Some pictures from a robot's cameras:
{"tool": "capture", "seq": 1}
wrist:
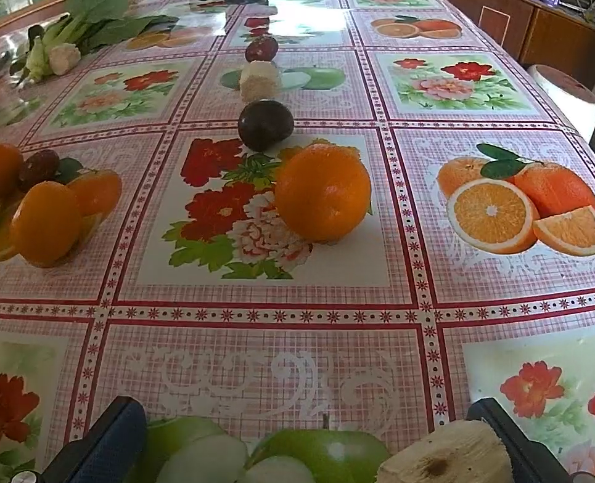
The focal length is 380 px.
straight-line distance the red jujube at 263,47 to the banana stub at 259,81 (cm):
7.5
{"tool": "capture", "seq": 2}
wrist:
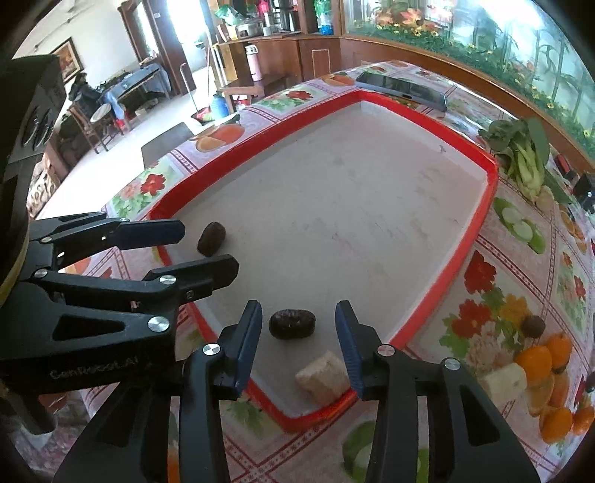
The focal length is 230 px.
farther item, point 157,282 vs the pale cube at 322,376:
pale cube at 322,376
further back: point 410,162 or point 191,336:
point 410,162
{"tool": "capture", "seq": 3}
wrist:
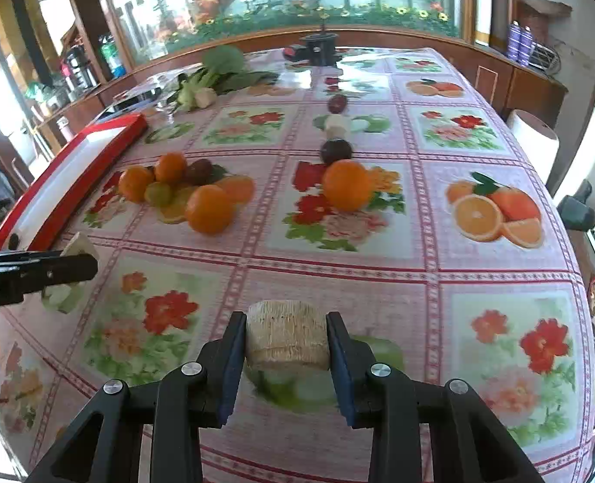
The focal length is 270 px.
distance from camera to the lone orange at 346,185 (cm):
17.2
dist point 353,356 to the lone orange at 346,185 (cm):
11.7
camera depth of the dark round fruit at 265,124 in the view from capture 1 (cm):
18.5
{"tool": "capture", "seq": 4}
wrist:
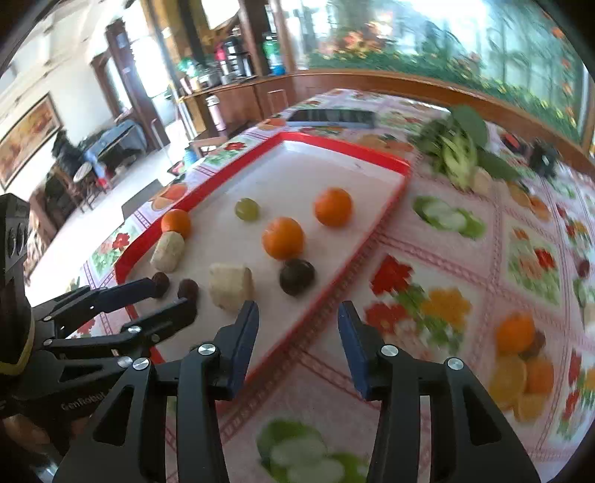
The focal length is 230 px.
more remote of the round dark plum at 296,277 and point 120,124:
point 120,124
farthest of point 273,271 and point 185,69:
point 185,69
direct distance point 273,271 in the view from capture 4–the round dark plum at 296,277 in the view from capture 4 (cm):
3.5
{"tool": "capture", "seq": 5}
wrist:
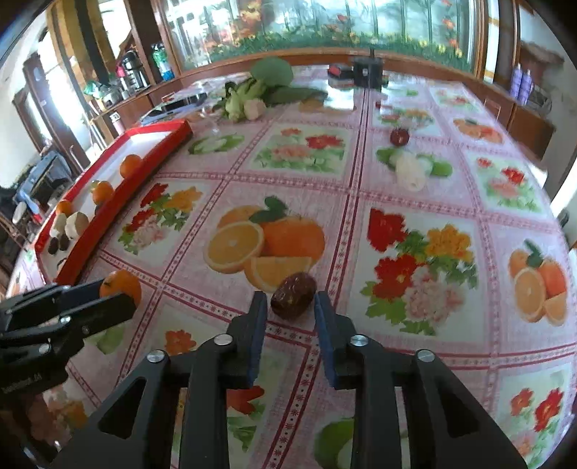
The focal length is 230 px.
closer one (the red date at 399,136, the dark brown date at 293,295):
dark brown date
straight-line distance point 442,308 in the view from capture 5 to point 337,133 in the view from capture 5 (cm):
21.4
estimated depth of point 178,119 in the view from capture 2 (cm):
204.1
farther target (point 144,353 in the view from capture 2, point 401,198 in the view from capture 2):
point 401,198 in the view from capture 2
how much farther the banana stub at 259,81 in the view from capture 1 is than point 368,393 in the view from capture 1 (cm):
9.3
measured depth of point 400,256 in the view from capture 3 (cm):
16.0
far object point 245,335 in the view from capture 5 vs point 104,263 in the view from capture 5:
point 104,263 in the view from capture 5
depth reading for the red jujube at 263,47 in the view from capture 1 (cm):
25.6
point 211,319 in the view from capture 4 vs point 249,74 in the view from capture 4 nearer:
point 211,319 in the view from capture 4
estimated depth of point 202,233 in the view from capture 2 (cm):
16.7
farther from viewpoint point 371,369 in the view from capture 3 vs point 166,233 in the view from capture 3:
point 166,233 in the view from capture 3
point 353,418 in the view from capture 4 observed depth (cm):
11.2
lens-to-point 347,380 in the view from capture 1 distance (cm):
11.4
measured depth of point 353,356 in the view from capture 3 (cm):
8.5
